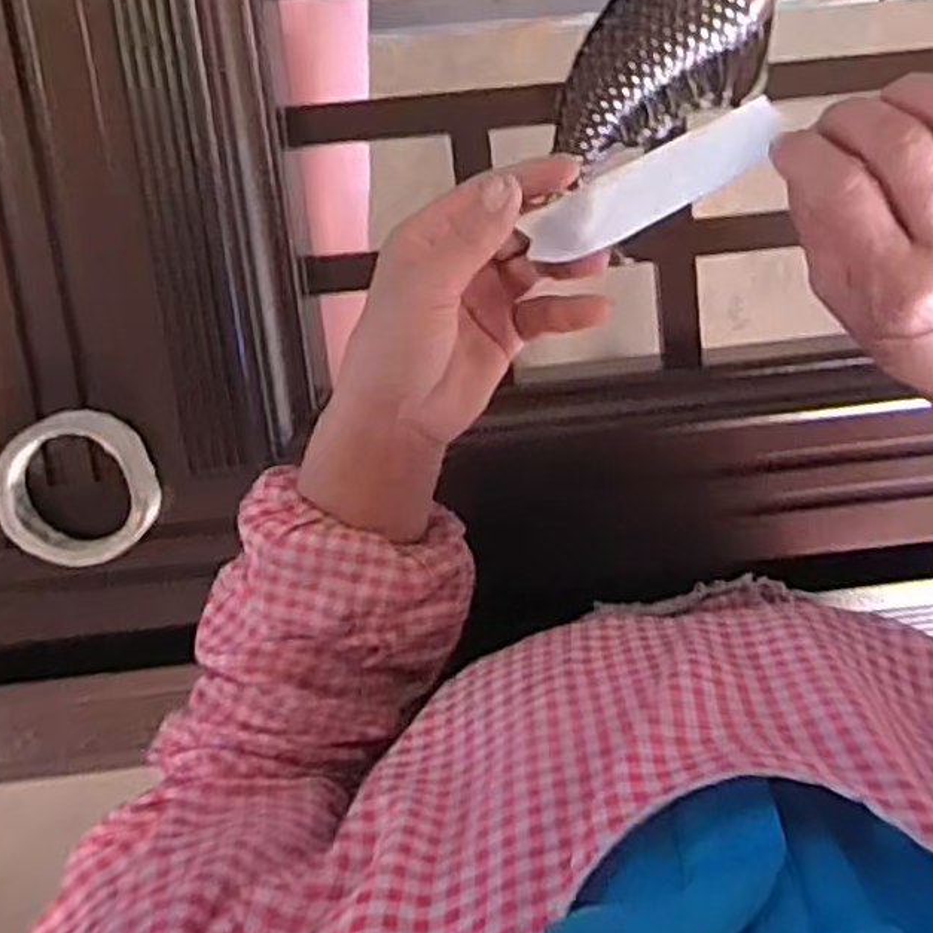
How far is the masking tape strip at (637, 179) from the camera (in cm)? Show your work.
Endpoints: (525, 249), (783, 120)
Actual size ≈ 12.1 cm
Size in the image = √((783 − 525)² + (249 − 120)²) = 288 px
Focal length ≈ 910 px
Depth = focal length × actual size / size in the image = 910 × 12.1 / 288 = 38.2 cm
